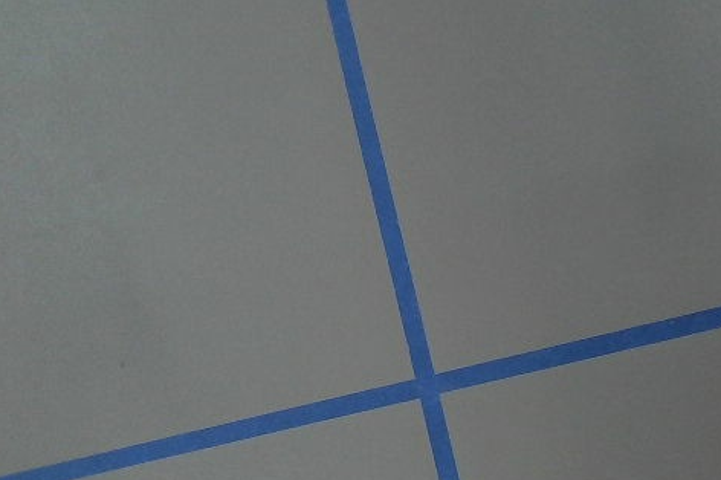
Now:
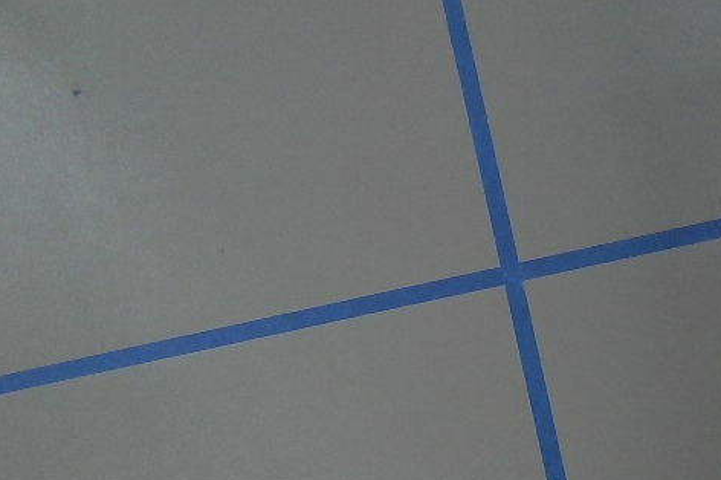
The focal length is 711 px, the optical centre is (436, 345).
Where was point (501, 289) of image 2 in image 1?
[417, 402]
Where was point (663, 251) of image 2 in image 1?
[586, 359]
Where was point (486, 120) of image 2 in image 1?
[396, 222]
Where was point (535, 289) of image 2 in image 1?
[451, 402]
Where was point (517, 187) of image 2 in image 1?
[430, 293]
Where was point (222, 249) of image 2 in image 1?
[121, 365]
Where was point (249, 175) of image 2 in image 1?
[148, 284]
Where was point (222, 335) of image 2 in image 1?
[124, 456]
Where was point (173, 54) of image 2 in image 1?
[64, 156]
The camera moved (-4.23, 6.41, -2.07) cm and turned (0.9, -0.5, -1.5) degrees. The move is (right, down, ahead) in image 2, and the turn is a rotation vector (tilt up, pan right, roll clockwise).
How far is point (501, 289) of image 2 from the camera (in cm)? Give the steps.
Same point in image 1: (417, 402)
Lens distortion: small
With the camera's turn undone = (417, 402) rotated by (-0.9, 0.5, 1.5) degrees = (422, 413)
Shift in y = 413 - 289 = 124 px
Pixels from centre = 413 - 345 = 68 px
Depth = (focal length · move down - pixels from centre · move ahead) / shift = (711 · 6.41 - 68 · (-2.07)) / 124 = (4557.51 - (-140.76)) / 124 = 4698.27 / 124 = 37.9 cm
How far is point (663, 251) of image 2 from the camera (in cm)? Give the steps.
Same point in image 1: (586, 359)
Lens distortion: small
With the camera's turn undone = (586, 359) rotated by (-0.9, 0.5, 1.5) degrees = (592, 374)
Shift in y = 374 - 251 = 123 px
Pixels from centre = 374 - 345 = 29 px
Depth = (focal length · move down - pixels from centre · move ahead) / shift = (711 · 6.41 - 29 · (-2.07)) / 123 = (4557.51 - (-60.03)) / 123 = 4617.54 / 123 = 37.5 cm
